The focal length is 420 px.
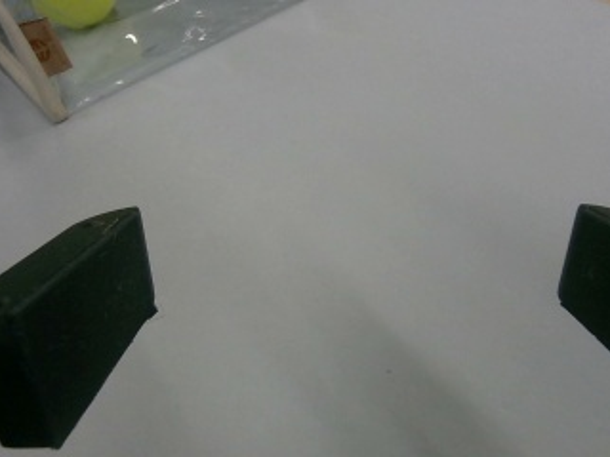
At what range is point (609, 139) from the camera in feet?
0.674

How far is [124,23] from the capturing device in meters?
0.364

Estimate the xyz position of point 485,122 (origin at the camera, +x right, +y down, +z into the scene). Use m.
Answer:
(0.101, -0.059, 0.225)

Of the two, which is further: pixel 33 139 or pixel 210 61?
pixel 210 61

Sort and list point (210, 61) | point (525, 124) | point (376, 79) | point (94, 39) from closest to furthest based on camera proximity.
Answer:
point (525, 124) < point (376, 79) < point (210, 61) < point (94, 39)

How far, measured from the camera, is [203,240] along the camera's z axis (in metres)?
0.202

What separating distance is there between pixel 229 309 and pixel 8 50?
308mm

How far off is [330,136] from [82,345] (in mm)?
189

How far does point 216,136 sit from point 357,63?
0.353 feet

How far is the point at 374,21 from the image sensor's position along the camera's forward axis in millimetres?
308

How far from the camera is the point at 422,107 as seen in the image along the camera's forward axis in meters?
0.241

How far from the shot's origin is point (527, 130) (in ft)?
0.713

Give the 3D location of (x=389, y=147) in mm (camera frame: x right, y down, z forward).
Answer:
(46, -44, 223)

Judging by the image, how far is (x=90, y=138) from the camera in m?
0.265

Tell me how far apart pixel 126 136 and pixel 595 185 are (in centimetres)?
26.1

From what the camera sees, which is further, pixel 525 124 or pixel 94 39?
pixel 94 39

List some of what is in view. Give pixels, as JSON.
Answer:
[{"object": "ball", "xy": [73, 8]}]

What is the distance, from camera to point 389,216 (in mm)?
195
